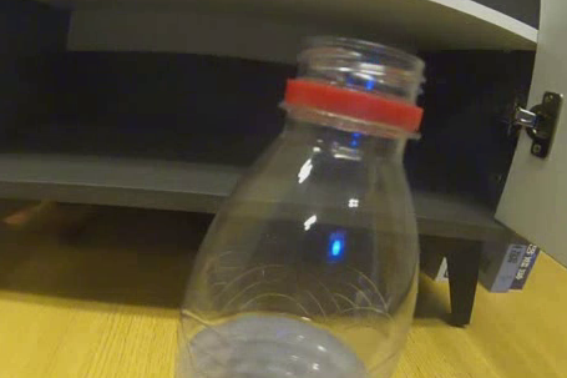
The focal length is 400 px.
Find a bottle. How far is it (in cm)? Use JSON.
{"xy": [303, 276], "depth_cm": 8.3}
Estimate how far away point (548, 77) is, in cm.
22.4
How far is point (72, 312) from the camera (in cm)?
29.2
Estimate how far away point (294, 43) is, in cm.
42.7
